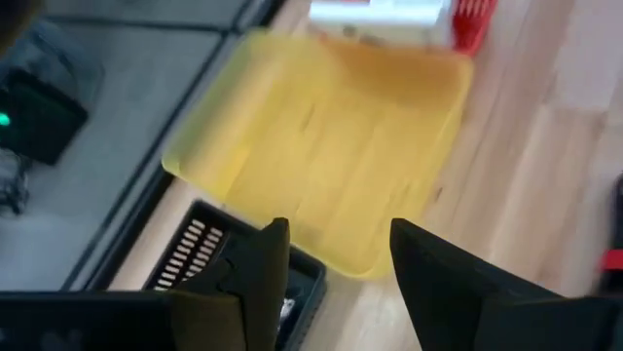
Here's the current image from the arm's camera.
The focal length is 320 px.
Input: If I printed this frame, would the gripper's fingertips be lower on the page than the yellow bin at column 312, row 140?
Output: yes
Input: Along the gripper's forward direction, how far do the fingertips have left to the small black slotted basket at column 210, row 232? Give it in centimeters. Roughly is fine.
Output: around 18 cm
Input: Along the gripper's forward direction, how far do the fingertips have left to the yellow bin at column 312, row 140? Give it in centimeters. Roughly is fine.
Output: around 24 cm
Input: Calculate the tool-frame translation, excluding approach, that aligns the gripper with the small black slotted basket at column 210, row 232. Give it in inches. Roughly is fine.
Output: left 4 in / down 4 in
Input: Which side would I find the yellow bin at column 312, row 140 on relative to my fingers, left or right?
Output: left
